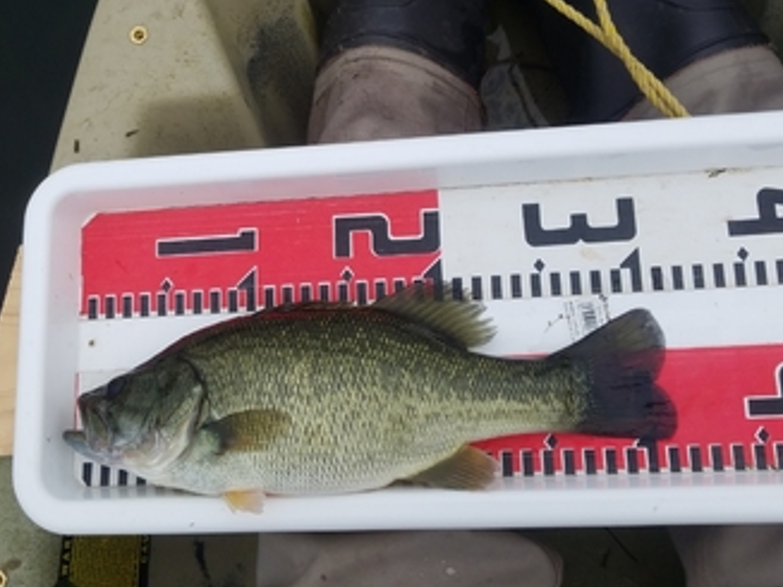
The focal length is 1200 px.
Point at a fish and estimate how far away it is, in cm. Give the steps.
Pixel: (362, 398)
Edge pixels: (65, 432), (659, 370)
Apparent span = √((659 − 65)² + (432 − 370)²) = 597 px
Physical span ≈ 30.6 cm
Depth = focal length × physical span / apparent span = 1200 × 30.6 / 597 = 61.5 cm
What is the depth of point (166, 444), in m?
0.611
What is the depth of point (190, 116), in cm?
76.0
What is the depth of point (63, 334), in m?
0.669
